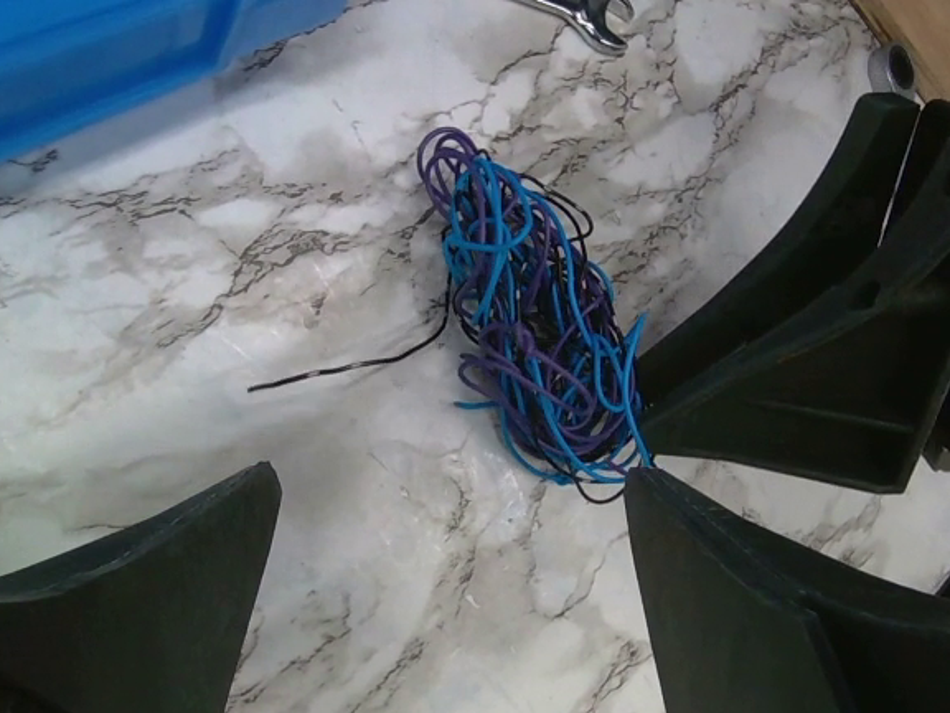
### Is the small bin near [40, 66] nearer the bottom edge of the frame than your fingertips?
No.

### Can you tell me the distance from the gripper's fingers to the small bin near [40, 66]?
4.8 in.

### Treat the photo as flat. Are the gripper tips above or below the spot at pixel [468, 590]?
Above.

